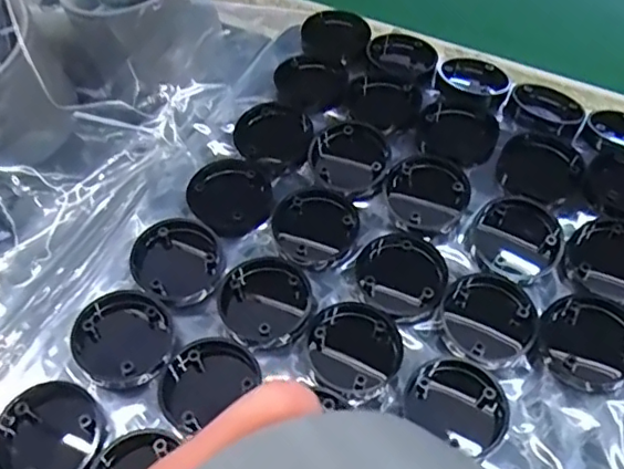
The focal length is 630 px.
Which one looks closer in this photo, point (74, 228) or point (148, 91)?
point (74, 228)

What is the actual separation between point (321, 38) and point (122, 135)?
9.6cm

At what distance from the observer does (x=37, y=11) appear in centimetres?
27.1

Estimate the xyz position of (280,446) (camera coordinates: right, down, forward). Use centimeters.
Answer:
(-0.4, 2.5, 7.4)

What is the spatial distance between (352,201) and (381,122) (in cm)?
3.7

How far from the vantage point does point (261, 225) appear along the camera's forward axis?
22.7cm

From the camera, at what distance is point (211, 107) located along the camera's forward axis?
259 mm

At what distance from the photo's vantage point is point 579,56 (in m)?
1.40

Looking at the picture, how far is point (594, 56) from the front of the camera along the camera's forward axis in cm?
139.8

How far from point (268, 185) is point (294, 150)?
18mm

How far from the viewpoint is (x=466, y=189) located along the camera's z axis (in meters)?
0.23

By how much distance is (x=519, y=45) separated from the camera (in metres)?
1.38

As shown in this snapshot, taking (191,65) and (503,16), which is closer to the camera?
(191,65)

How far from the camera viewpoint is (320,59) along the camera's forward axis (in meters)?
0.27

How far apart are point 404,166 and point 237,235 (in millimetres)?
67

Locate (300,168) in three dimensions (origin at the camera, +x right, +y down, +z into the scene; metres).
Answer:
(-0.004, -0.025, 0.239)

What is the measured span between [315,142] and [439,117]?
0.05 m

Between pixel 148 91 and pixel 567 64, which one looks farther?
pixel 567 64

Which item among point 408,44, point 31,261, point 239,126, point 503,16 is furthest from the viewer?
point 503,16

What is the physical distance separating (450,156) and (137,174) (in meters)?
0.12

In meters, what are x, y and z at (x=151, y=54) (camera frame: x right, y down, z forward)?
(-0.064, -0.072, 0.252)

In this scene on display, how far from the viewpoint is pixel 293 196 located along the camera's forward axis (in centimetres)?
23.1

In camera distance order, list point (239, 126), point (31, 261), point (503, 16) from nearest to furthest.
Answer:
point (31, 261) → point (239, 126) → point (503, 16)
